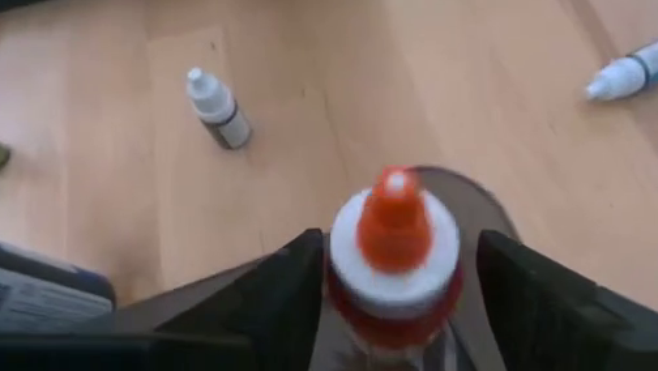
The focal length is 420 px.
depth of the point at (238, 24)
About 259 millimetres.

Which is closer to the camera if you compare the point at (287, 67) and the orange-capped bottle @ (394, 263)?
The orange-capped bottle @ (394, 263).

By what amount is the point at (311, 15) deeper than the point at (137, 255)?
About 47 millimetres.

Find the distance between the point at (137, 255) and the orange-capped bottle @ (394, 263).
About 162 millimetres.

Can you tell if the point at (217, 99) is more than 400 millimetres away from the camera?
No.

